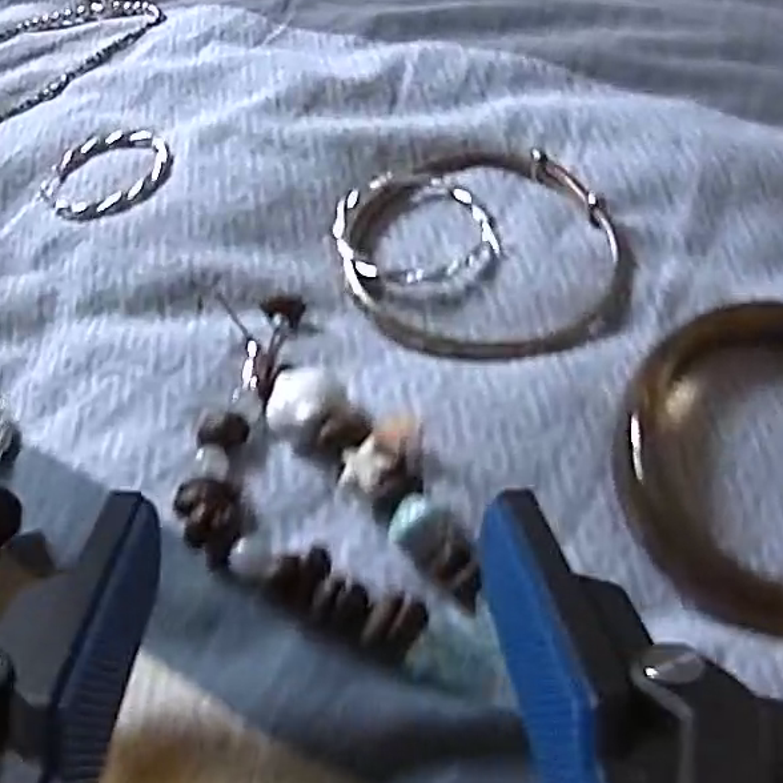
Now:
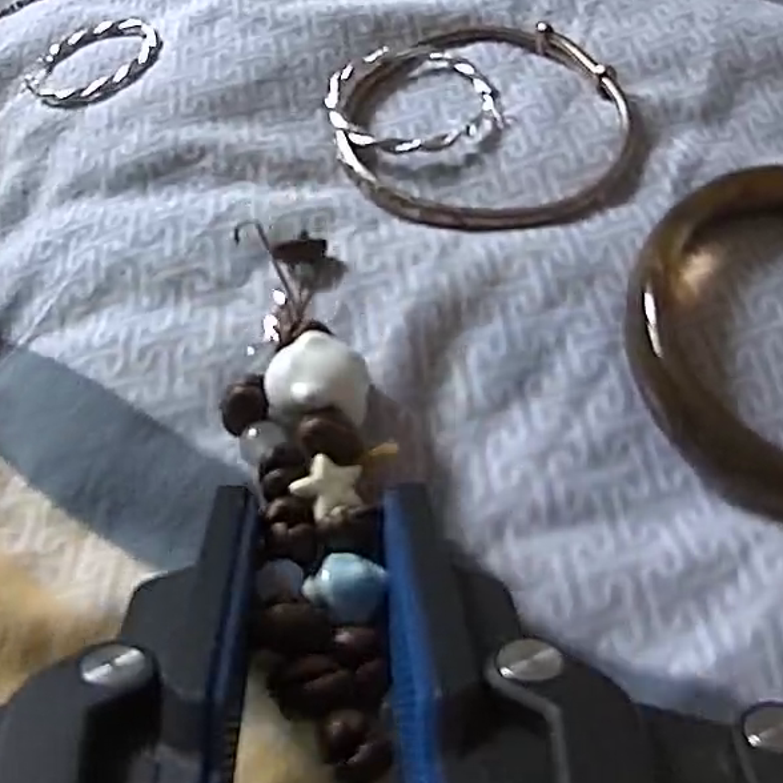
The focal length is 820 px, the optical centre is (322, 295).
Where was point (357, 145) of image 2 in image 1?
[363, 276]
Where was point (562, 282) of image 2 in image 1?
[556, 406]
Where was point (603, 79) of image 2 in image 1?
[594, 209]
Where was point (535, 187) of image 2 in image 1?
[531, 317]
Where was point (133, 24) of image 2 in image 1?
[144, 136]
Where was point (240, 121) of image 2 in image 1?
[251, 246]
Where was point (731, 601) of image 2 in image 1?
hidden
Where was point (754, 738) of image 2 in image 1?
on the gripper
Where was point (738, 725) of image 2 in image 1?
on the gripper
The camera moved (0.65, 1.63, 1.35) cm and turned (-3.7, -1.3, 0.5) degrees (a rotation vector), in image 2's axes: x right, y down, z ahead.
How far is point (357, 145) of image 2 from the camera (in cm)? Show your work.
In image 1: (363, 276)
Lens distortion: small
Without the rotation = (363, 276) rotated by (3.7, 1.3, -0.5) degrees = (381, 222)
Shift in y = 222 - 145 = 77 px
Pixels from centre = 222 - 295 = -73 px
Depth = (focal length × move down - pixels from centre × move ahead) / shift = (820 × 1.63 - (-73) × 1.35) / 77 = (1336.6 - (-98.55)) / 77 = 1435.15 / 77 = 18.6 cm
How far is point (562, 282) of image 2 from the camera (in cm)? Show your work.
In image 1: (556, 406)
Lens distortion: too large to triangulate
Estimated depth ≈ 14.9 cm
